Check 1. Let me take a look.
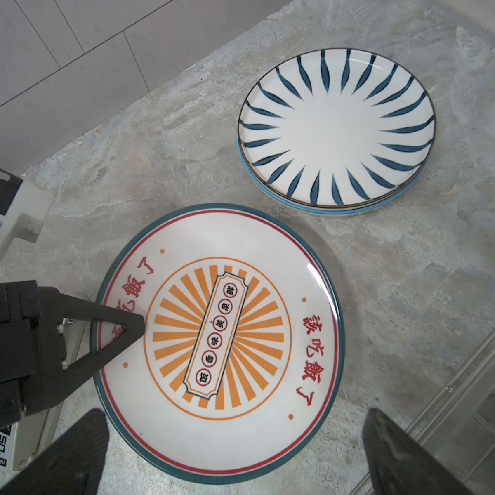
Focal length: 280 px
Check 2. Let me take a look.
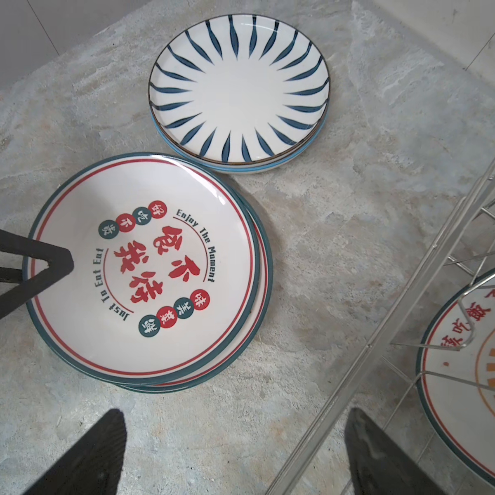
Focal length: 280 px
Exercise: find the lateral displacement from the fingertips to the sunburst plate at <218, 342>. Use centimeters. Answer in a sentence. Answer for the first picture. The TCP must translate sideways to align with the sunburst plate at <218, 342>, by 0.5 centimeters to the left.
